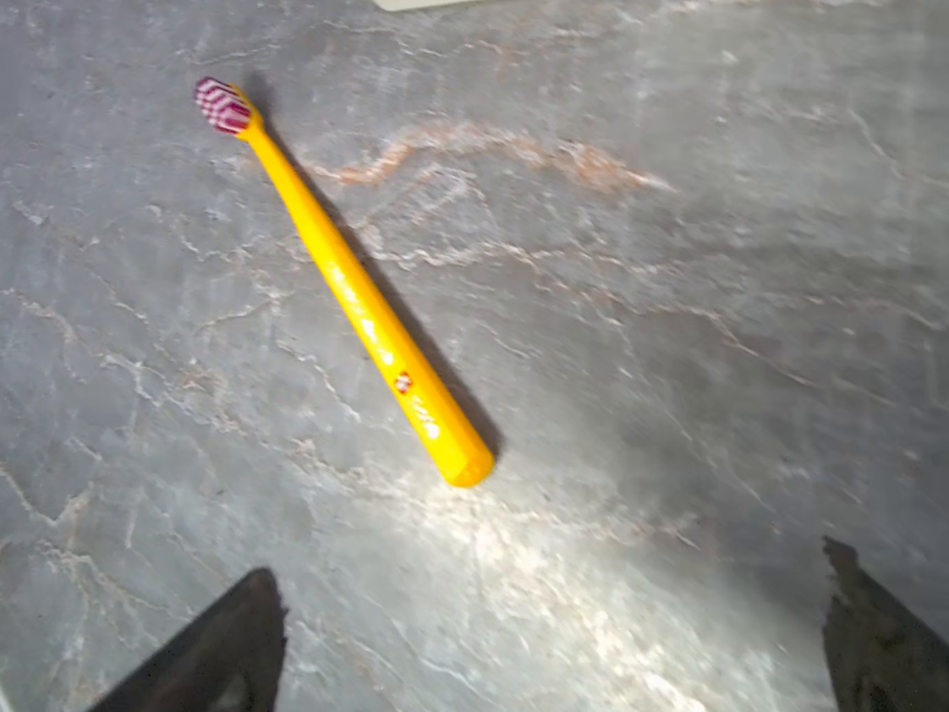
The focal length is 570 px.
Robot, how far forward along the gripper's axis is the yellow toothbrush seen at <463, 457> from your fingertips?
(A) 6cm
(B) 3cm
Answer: A
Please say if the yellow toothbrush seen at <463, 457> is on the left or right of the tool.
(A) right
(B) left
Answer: B
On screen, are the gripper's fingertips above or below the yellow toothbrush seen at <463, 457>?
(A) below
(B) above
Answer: A
